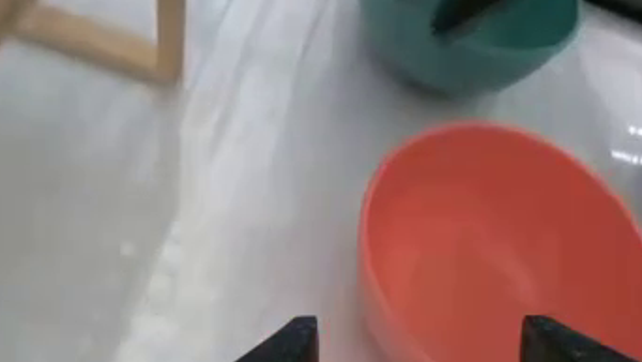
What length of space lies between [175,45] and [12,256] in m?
0.15

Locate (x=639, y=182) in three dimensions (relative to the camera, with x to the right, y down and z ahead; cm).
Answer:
(23.8, 0.1, 43.8)

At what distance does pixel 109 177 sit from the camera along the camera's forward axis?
13.48 inches

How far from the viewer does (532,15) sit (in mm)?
420

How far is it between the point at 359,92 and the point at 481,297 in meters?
0.17

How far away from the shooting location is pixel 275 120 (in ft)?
1.28

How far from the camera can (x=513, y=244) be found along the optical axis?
1.126 feet

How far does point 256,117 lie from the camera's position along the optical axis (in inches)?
15.36

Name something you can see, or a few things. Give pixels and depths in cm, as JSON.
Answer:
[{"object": "red bowl", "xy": [513, 261], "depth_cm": 34.2}]

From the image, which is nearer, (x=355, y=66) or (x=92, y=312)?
(x=92, y=312)

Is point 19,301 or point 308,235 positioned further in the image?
point 308,235

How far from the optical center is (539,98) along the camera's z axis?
466mm

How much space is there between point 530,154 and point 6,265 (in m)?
0.27

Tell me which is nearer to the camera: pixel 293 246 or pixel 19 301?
pixel 19 301

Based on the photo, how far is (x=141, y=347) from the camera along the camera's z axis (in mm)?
291

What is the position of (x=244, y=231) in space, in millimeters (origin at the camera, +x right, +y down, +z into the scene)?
(-42, 29, 341)

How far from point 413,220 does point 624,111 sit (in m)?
0.26

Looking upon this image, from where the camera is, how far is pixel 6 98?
1.171ft
